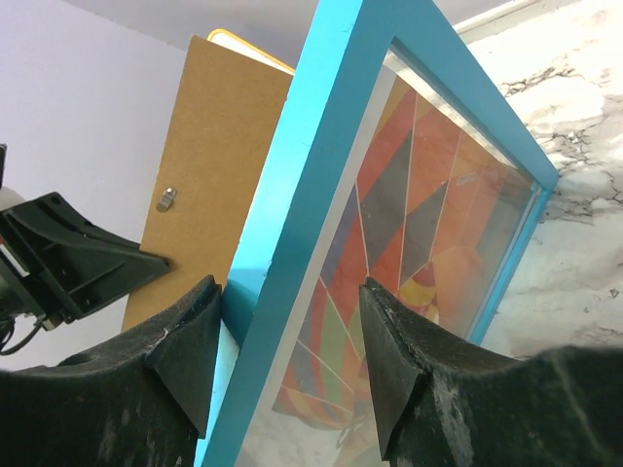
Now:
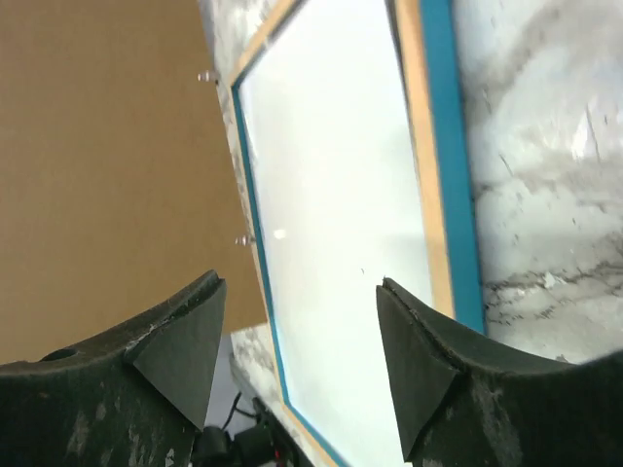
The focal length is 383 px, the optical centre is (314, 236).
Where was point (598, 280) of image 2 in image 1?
out of view
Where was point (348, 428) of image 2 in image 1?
out of view
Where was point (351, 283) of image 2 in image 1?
hidden
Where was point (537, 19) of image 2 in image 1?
out of view
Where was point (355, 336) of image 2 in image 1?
hidden
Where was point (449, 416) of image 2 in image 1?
on the gripper
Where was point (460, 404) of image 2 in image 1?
on the gripper
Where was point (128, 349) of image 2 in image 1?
on the gripper
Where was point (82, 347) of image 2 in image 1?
on the gripper
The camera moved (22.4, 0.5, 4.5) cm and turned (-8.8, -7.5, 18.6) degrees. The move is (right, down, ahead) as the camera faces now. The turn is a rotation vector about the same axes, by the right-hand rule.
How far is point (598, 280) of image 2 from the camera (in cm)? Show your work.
Match in image 1: out of view, so can't triangulate
Estimated depth ≈ 15.2 cm
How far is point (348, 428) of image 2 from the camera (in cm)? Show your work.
Match in image 1: out of view, so can't triangulate
Estimated depth ≈ 38.4 cm
